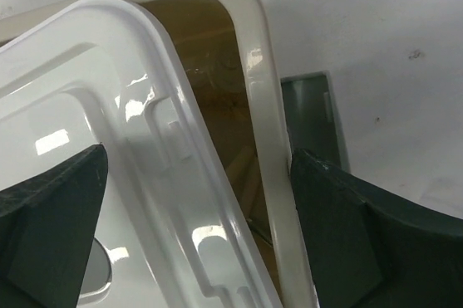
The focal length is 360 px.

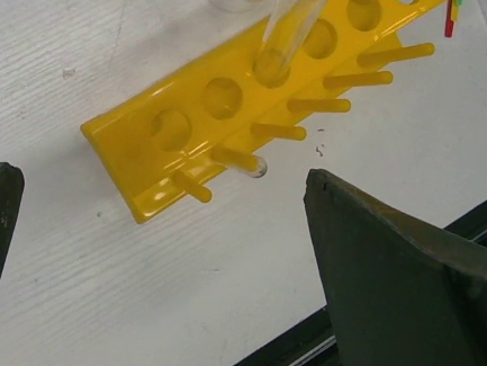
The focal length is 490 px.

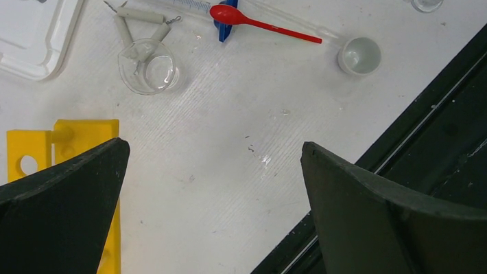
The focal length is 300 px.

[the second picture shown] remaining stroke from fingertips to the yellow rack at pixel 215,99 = 9 centimetres
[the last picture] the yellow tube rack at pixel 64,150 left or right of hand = left
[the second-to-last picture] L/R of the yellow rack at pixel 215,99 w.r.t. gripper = right
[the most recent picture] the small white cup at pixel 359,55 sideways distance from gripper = 17 centimetres to the right
